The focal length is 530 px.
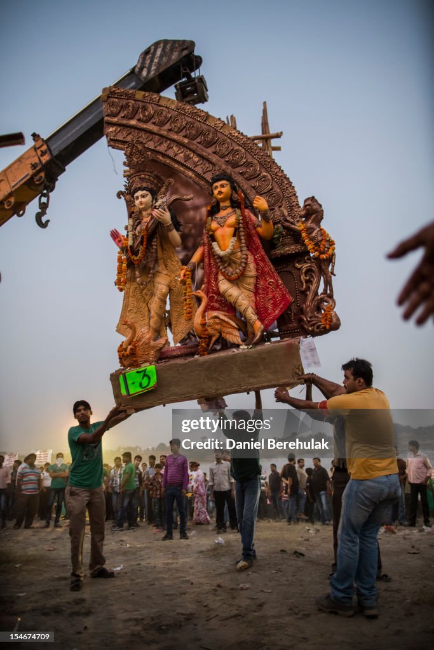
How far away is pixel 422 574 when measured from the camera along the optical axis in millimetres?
4961

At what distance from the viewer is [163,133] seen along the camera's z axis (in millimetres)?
5758

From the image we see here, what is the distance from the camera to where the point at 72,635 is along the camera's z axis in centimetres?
380

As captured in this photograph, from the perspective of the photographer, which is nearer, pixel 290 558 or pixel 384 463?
pixel 384 463

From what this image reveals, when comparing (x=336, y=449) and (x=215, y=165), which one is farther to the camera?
(x=215, y=165)

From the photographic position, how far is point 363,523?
3838 millimetres

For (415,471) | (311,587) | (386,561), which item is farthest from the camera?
(415,471)

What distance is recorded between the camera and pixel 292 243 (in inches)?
216

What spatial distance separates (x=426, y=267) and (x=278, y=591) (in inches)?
145

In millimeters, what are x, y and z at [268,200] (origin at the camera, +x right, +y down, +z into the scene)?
(536, -1293, 5539)

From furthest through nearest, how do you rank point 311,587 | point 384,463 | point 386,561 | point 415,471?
point 415,471, point 386,561, point 311,587, point 384,463

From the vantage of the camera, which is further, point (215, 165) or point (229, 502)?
point (229, 502)

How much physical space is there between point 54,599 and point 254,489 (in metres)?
2.08

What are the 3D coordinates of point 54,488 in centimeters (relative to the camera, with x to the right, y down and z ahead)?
(-298, 301, 980)

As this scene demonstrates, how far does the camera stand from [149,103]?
586cm

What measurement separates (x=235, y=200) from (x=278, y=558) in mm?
3866

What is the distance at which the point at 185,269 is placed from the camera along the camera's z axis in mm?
5426

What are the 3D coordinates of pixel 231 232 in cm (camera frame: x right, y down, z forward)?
(15, -94, 536)

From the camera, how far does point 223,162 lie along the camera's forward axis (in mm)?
5645

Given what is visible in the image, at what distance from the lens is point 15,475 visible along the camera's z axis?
10.9 m

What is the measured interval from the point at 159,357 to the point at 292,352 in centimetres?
145

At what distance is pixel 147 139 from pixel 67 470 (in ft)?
21.3

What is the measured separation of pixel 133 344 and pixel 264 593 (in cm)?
262
